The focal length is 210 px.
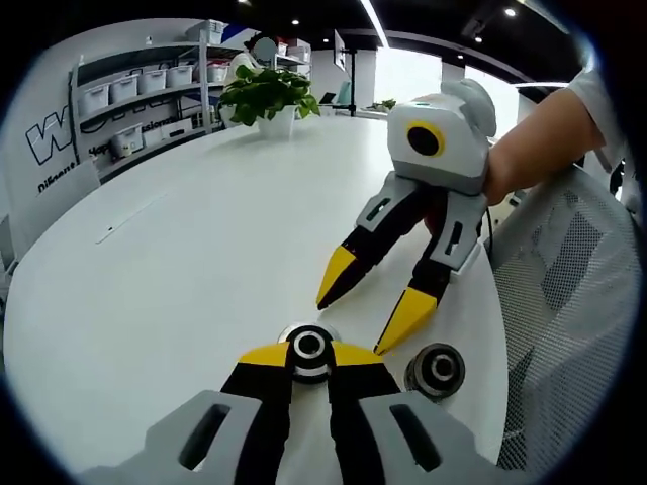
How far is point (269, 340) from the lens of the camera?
144mm

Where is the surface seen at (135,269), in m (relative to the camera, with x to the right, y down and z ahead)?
(-0.226, 0.028, 0.191)

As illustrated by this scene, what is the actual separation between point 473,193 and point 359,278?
0.110 metres

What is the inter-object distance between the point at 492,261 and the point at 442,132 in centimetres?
23.7

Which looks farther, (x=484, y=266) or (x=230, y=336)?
(x=484, y=266)

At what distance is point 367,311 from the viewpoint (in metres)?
0.166

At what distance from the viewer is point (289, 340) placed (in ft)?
0.408

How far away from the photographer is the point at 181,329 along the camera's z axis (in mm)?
143

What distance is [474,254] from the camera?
0.365 ft

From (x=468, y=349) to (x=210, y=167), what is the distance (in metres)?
0.600

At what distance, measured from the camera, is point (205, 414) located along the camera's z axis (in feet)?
0.141

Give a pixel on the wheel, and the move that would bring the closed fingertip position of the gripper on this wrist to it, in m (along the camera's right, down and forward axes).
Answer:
(306, 350), offset (-0.011, 0.005, 0.005)

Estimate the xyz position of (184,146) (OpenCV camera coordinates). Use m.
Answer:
(-0.672, -0.501, 0.825)

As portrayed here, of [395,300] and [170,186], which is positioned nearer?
[395,300]

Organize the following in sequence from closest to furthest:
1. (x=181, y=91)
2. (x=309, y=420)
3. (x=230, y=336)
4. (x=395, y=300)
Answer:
1. (x=309, y=420)
2. (x=230, y=336)
3. (x=395, y=300)
4. (x=181, y=91)

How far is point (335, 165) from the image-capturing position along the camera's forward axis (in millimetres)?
448

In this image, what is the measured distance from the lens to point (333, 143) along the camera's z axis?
623mm

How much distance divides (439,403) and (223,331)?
16.9cm
